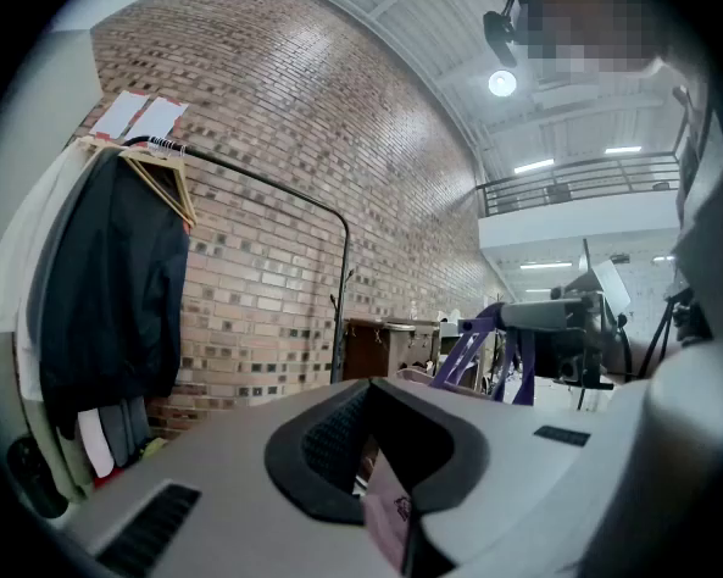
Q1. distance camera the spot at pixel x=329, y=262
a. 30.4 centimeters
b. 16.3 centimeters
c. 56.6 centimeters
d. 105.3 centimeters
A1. d.

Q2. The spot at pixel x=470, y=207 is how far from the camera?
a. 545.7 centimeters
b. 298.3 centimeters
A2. b.

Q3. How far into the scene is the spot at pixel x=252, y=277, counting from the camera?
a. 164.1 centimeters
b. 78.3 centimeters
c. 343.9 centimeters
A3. b.

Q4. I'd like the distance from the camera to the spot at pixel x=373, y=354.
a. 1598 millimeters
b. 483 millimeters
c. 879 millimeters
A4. c.

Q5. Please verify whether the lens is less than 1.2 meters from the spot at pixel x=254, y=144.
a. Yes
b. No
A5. a.

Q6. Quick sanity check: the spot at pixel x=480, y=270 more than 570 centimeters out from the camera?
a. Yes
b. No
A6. b.

